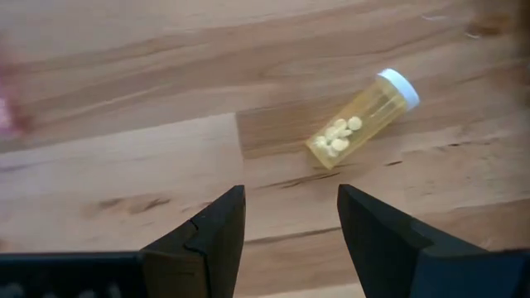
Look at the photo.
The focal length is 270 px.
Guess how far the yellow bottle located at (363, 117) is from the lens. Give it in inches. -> 6.6 inches, roughly.
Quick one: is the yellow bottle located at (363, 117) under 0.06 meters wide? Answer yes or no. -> Yes.
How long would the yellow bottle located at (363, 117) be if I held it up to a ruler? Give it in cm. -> I make the yellow bottle located at (363, 117) about 6.8 centimeters.
